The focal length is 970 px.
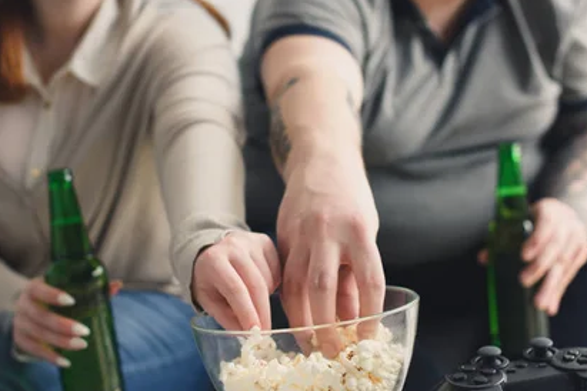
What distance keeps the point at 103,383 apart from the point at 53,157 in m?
0.37

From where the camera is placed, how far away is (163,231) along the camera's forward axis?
128cm

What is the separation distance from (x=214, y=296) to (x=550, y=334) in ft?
2.31

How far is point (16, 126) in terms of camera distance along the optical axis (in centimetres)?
130

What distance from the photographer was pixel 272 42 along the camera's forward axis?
1217mm

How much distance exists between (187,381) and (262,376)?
456 mm

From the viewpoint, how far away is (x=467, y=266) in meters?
1.37

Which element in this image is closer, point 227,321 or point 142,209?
point 227,321

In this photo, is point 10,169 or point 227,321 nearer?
point 227,321

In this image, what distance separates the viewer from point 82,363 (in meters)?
0.99

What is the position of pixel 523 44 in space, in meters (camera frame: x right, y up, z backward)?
(0.33, 0.21, -1.39)

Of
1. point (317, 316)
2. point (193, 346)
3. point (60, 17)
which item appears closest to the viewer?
point (317, 316)

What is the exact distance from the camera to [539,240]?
122 cm

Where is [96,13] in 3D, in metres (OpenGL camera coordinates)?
(-0.27, 0.25, -1.32)

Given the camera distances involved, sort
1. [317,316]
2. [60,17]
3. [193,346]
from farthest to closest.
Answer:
[60,17], [193,346], [317,316]

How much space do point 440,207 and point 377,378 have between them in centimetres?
70

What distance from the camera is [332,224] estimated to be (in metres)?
0.73

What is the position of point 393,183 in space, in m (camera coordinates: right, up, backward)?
(0.14, 0.02, -1.35)

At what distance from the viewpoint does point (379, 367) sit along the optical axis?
67 cm

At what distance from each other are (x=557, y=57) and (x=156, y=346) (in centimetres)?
72

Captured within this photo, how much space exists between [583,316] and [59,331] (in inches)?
28.0

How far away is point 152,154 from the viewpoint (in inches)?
50.3

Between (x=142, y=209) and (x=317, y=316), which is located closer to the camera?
(x=317, y=316)
